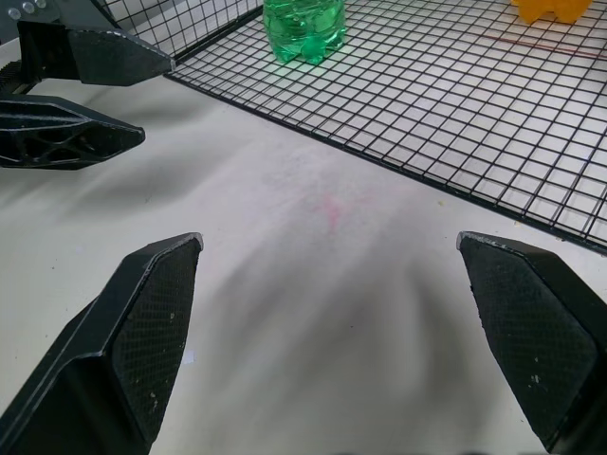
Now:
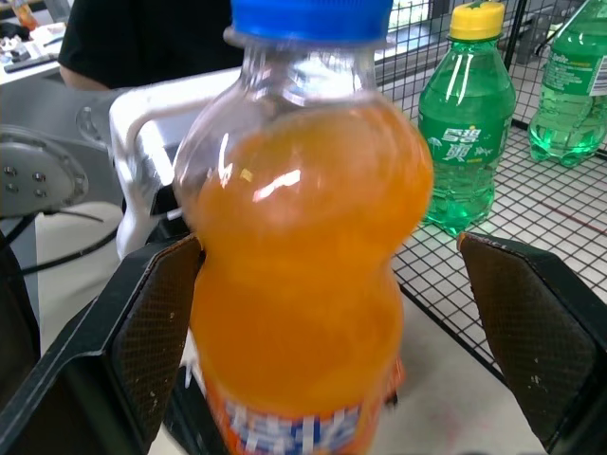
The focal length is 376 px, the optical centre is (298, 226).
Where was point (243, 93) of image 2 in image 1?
out of view
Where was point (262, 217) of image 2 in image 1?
out of view
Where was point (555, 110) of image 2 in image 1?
out of view
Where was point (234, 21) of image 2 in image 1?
out of view
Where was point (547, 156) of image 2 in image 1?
out of view
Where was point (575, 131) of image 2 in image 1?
out of view
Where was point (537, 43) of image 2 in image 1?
out of view
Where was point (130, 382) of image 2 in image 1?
on the gripper
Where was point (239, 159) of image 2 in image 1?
out of view
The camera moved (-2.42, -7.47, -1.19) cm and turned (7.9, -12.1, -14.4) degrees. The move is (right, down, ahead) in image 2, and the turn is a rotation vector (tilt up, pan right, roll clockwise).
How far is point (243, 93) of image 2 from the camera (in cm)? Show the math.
In image 1: out of view, so can't triangulate
Estimated depth: about 8.6 cm
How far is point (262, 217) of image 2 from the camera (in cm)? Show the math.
In image 1: out of view, so can't triangulate
Estimated depth: about 7.8 cm
